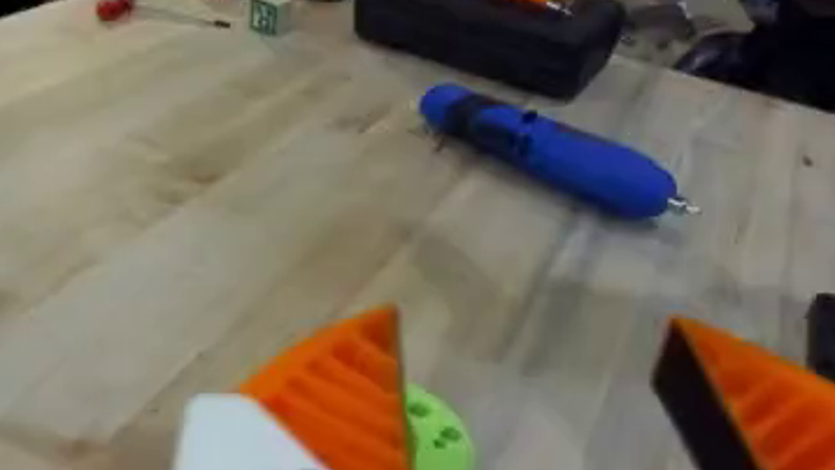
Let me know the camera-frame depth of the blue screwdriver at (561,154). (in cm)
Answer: 60.2cm.
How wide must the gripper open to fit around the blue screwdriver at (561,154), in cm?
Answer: 4.3cm.
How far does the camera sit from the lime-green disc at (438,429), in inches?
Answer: 14.8in.
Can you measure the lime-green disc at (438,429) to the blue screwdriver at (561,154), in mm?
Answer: 301mm.
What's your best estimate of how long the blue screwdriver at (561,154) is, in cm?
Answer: 22.4cm.
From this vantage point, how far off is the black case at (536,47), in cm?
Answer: 75.4cm.
